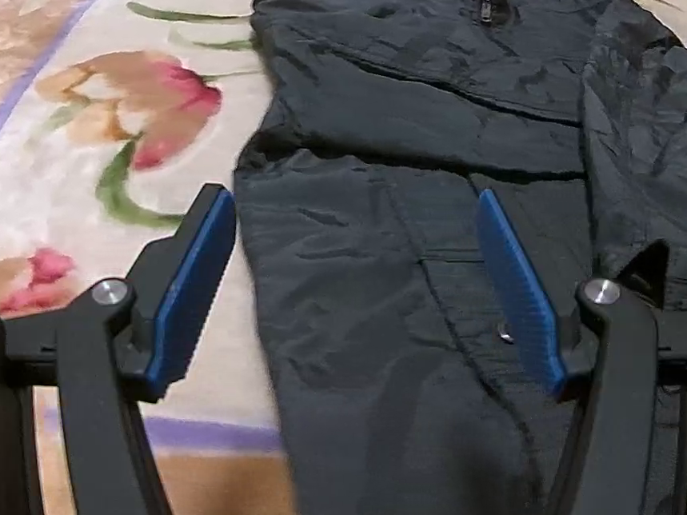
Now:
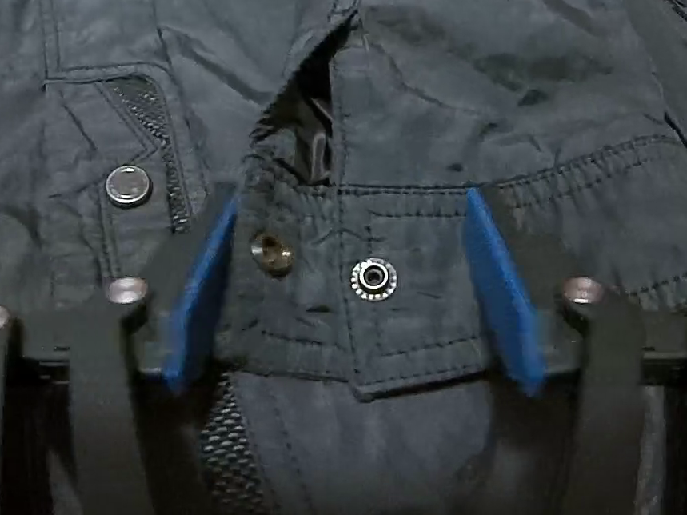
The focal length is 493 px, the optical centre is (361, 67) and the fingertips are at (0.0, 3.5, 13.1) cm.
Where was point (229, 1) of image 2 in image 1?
[540, 214]
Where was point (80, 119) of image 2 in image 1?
[460, 286]
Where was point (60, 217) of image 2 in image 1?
[474, 350]
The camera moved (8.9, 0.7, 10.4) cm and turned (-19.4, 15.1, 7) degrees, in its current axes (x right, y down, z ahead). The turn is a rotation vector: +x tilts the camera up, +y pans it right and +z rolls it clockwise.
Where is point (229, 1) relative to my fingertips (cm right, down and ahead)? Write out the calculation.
In image 1: (540, 214)
Lens distortion: too large to triangulate
Estimated depth ~ 19.6 cm
Right of the camera ~ -5.4 cm
Down from the camera ~ -2.7 cm
Offset = (right, down, depth) - fingertips = (-5.4, -2.7, 19.6) - (0.0, 3.5, 13.1) = (-5.4, -6.2, 6.5) cm
Between the fingers? no
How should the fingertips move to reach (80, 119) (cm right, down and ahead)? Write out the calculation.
In image 1: (460, 286)
Lens distortion: too large to triangulate
Estimated depth ~ 14.1 cm
Right of the camera ~ -9.1 cm
Down from the camera ~ 1.7 cm
Offset = (right, down, depth) - fingertips = (-9.1, 1.7, 14.1) - (0.0, 3.5, 13.1) = (-9.1, -1.8, 1.0) cm
Between the fingers? no
